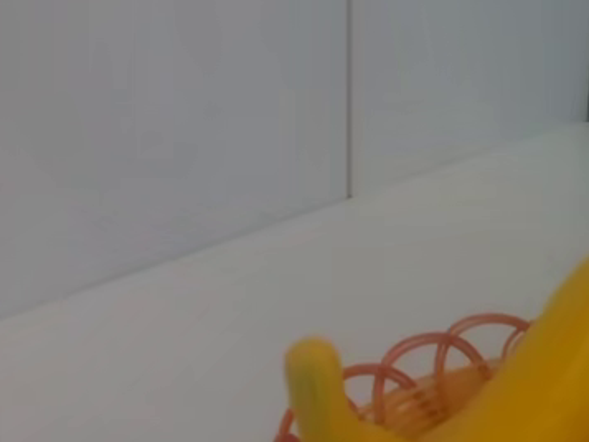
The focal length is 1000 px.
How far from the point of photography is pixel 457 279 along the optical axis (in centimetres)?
55.5

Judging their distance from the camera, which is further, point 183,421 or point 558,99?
point 558,99

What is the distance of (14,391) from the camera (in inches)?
17.46

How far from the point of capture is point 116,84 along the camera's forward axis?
527mm

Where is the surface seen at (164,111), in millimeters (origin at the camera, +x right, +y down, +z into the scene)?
(-71, -60, 555)

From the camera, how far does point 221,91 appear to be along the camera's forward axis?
583mm

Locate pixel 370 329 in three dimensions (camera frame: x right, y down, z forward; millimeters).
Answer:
(37, 53, 495)

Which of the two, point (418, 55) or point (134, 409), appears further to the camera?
point (418, 55)

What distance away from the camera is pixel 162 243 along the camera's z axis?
0.58 meters

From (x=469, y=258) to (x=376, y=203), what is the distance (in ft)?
0.40

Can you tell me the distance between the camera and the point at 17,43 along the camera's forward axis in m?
0.48

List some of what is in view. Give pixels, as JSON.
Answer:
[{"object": "banana", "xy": [518, 434]}]

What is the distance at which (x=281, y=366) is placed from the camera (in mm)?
458

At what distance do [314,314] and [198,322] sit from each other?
0.06 metres

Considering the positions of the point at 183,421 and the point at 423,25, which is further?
the point at 423,25

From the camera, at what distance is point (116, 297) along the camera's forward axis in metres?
0.54

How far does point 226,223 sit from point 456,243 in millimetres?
141

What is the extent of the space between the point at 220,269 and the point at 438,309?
13.1 cm
